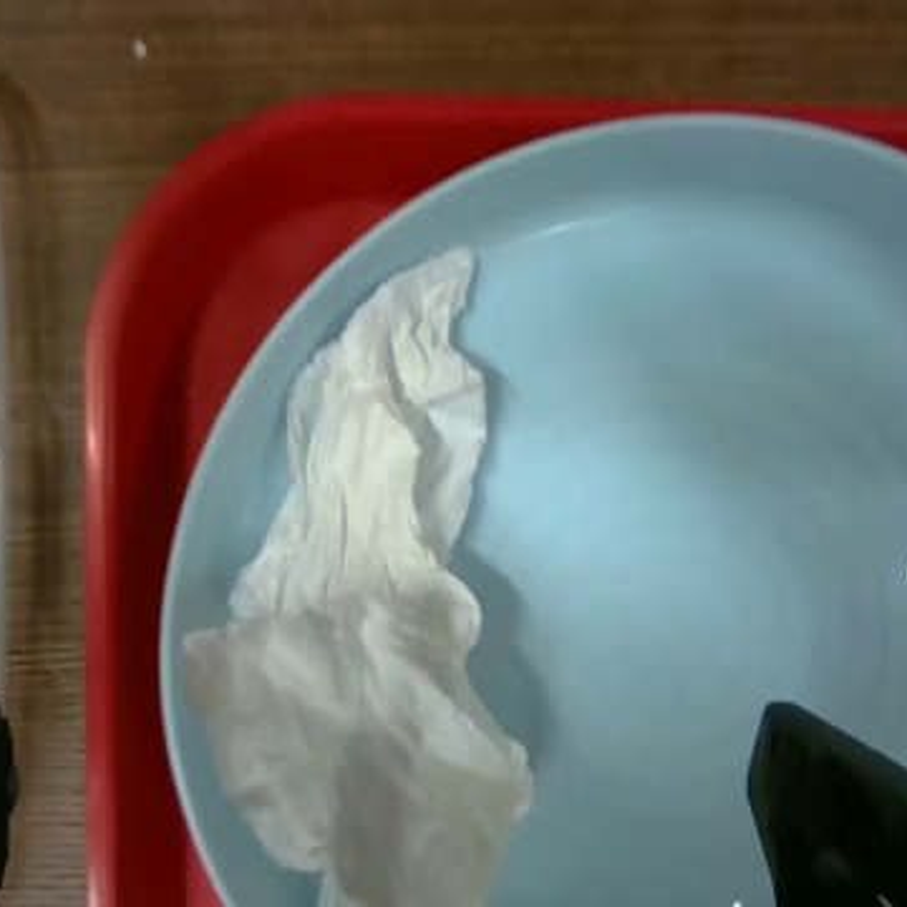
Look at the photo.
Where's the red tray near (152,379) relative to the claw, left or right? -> left
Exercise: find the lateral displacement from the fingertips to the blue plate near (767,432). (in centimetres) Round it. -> right by 8
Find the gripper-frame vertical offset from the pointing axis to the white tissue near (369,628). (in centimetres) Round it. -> down by 2
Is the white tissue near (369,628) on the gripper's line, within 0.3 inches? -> no
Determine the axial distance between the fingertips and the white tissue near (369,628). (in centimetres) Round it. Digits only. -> 5
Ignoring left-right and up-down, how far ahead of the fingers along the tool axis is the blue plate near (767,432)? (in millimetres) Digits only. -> 79
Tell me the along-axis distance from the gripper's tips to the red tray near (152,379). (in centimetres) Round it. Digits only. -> 7
